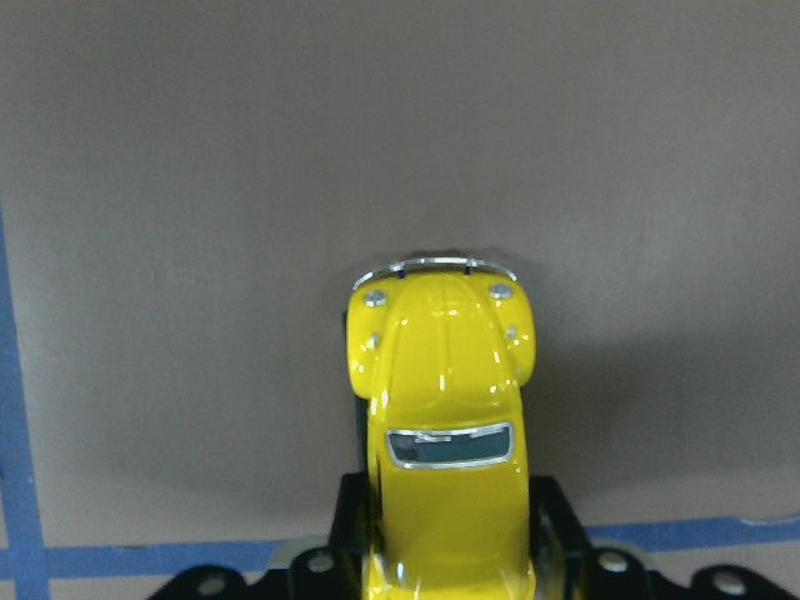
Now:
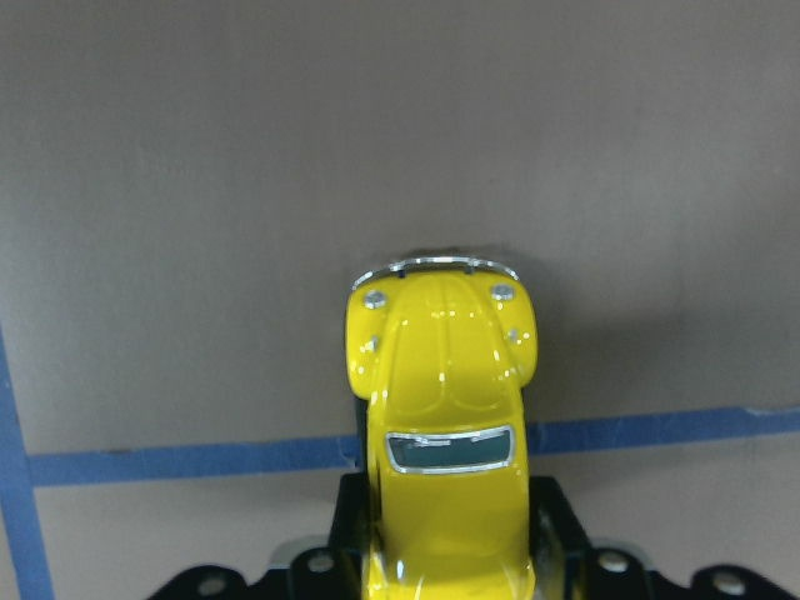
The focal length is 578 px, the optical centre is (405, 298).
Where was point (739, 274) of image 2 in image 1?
[735, 392]
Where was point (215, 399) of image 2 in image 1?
[230, 499]
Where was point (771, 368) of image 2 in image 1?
[765, 480]
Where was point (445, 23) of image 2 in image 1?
[462, 156]
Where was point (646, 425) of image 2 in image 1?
[645, 533]
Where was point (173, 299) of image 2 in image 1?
[194, 403]
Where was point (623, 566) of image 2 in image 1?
on the gripper
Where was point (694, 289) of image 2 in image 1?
[692, 405]
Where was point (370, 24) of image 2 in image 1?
[392, 156]
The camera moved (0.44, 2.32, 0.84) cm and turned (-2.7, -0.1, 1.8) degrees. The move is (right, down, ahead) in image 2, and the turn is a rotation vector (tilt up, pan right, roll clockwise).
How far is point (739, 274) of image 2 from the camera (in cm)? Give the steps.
Same point in image 1: (735, 392)
Lens distortion: small
Without the rotation = (735, 392) rotated by (2.7, 0.1, -1.8) degrees = (737, 354)
Parallax in y = 354 - 274 = 80 px
Pixels from centre = 354 - 298 = 56 px
Depth = (focal length * move down - pixels from centre * move ahead) / parallax = (578 * 2.32 - 56 * 0.84) / 80 = (1340.96 - 47.04) / 80 = 1293.92 / 80 = 16.2 cm
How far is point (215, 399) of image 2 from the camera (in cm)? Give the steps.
Same point in image 1: (230, 499)
Lens distortion: small
Without the rotation = (230, 499) rotated by (2.7, 0.1, -1.8) degrees = (240, 474)
Parallax in y = 474 - 399 = 75 px
Pixels from centre = 474 - 298 = 176 px
Depth = (focal length * move down - pixels from centre * move ahead) / parallax = (578 * 2.32 - 176 * 0.84) / 75 = (1340.96 - 147.84) / 75 = 1193.12 / 75 = 15.9 cm
